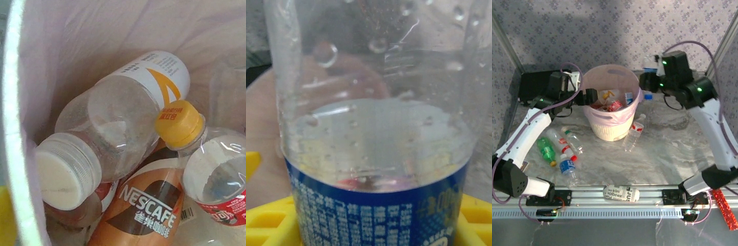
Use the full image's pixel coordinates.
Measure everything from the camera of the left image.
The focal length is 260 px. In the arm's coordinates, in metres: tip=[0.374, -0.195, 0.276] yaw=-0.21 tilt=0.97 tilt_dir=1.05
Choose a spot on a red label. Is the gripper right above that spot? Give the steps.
Red label: pixel (235, 208)
Going straight down, the gripper lands at: (71, 212)
Error right in the picture ≈ 0.098 m
Error up in the picture ≈ 0.002 m
Picture right, in the arm's axes = (cos(yaw), sin(yaw)) = (cos(-0.21), sin(-0.21)) = (0.978, -0.208)
Picture up, in the arm's axes = (-sin(yaw), cos(yaw)) = (0.208, 0.978)
Move = error right × picture right + error up × picture up = 0.098 × (0.978, -0.208) + 0.002 × (0.208, 0.978) = (0.096, -0.018) m
Target = tip + move = (0.374, -0.195) + (0.096, -0.018) = (0.470, -0.213) m
Length of the move = √(0.096² + (-0.018)²) = 0.098 m
Lined up (within 0.02 m)? 0.098 ≥ 0.02, so no
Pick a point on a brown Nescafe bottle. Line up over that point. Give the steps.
Brown Nescafe bottle: pixel (142, 216)
Going straight down, the gripper lands at: (71, 212)
Error right in the picture ≈ 0.048 m
Error up in the picture ≈ -0.002 m
Picture right, in the arm's axes = (cos(yaw), sin(yaw)) = (cos(-0.21), sin(-0.21)) = (0.978, -0.208)
Picture up, in the arm's axes = (-sin(yaw), cos(yaw)) = (0.208, 0.978)
Move = error right × picture right + error up × picture up = 0.048 × (0.978, -0.208) + (-0.002) × (0.208, 0.978) = (0.047, -0.012) m
Target = tip + move = (0.374, -0.195) + (0.047, -0.012) = (0.421, -0.207) m
Length of the move = √(0.047² + (-0.012)²) = 0.049 m
Lined up already (within 0.02 m)? 0.049 ≥ 0.02, so no
